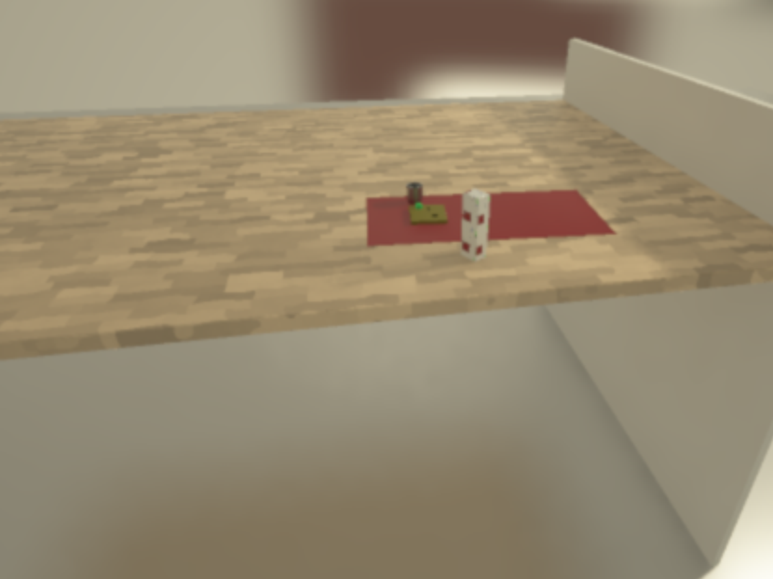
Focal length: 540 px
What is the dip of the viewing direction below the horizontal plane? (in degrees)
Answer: 33 deg
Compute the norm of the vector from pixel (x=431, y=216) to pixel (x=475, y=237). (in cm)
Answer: 17.6 centimeters
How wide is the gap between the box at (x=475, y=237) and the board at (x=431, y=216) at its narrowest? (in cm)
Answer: 10.9 centimeters
